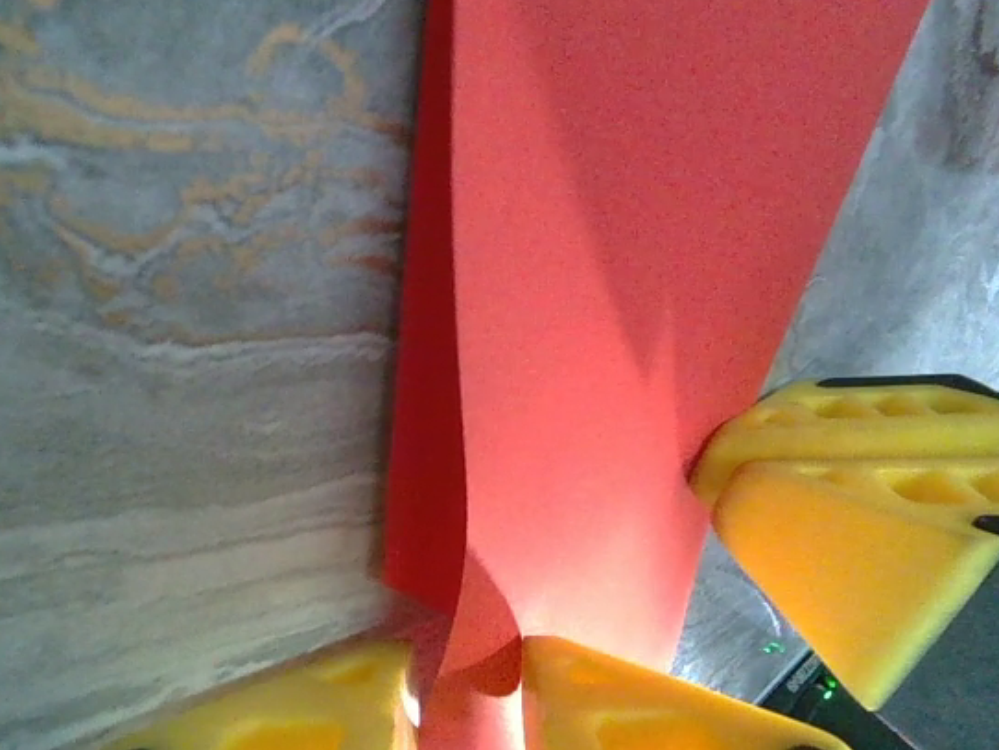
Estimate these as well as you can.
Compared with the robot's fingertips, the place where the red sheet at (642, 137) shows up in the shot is higher.
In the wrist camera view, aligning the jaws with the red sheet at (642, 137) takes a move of 2.0 cm to the right and 6.4 cm up.
